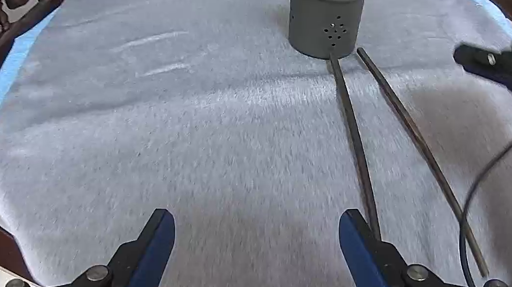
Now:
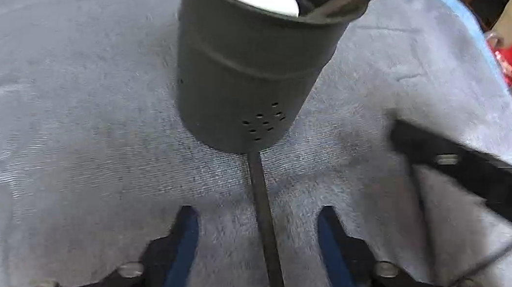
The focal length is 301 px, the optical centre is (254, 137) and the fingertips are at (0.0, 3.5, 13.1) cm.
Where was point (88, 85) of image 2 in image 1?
[234, 32]
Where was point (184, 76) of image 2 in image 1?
[294, 14]
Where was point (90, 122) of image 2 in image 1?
[238, 45]
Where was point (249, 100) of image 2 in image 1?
[326, 17]
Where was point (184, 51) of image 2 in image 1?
[293, 0]
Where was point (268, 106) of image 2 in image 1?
[336, 19]
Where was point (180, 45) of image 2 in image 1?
out of view
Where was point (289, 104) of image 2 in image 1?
[348, 23]
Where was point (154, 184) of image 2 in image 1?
[278, 67]
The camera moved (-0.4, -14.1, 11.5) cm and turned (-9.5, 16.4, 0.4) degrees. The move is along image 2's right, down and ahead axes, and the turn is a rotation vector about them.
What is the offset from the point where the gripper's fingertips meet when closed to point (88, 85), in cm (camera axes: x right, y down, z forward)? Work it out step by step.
In image 1: (234, 32)
Lens distortion: significant, but it mostly cancels in the depth
With the camera's turn undone = (234, 32) rotated by (9.5, -16.4, -0.4) degrees = (137, -37)
Shift in y = -37 - 85 = -122 px
Pixels from centre = -37 - 137 = -174 px
Depth = (focal length × move down - pixels from centre × move ahead) / shift = (301 × (-14.1) - (-174) × 11.5) / (-122) = (-4244.1 - (-2001)) / (-122) = -2243.1 / (-122) = 18.4 cm
Right of the camera ≈ -11.5 cm
Down from the camera ≈ -3.6 cm
From the fingertips = (right, down, depth) - fingertips = (-11.5, -3.6, 18.4) - (0.0, 3.5, 13.1) = (-11.5, -7.1, 5.3) cm
Would the fingertips close on that exact spot? no
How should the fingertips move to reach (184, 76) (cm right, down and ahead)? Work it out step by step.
In image 1: (294, 14)
Lens distortion: too large to triangulate
Depth ≈ 14.4 cm
Right of the camera ≈ -3.5 cm
Down from the camera ≈ -3.0 cm
From the fingertips = (right, down, depth) - fingertips = (-3.5, -3.0, 14.4) - (0.0, 3.5, 13.1) = (-3.5, -6.5, 1.3) cm
Would the fingertips close on that exact spot? no
